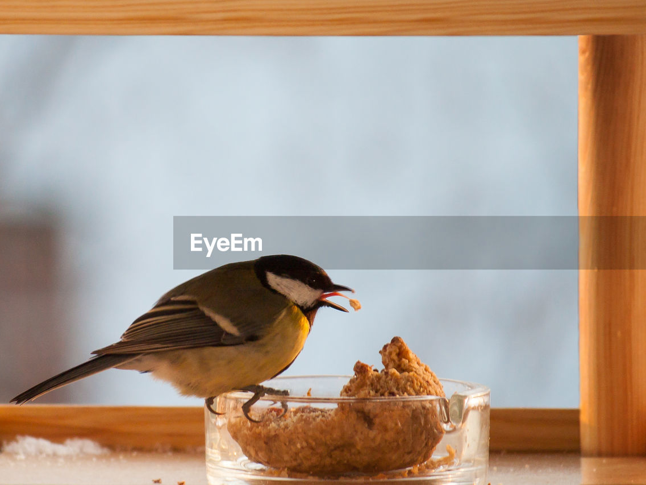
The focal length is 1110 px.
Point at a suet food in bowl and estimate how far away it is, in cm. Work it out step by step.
Location: (354, 427)
Endpoints: (208, 440), (487, 415)
Size in pixels = √((487 − 208)² + (440 − 415)²) = 280 px
Real size ≈ 10.1 cm
Distance from the camera = focal length × real size ÷ size in pixels = 1110 × 10.1 ÷ 280 = 40.0 cm
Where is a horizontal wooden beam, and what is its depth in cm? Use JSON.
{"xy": [192, 426], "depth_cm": 51.4}
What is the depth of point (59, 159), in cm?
73.3
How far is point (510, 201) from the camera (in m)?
0.699
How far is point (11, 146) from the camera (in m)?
0.733
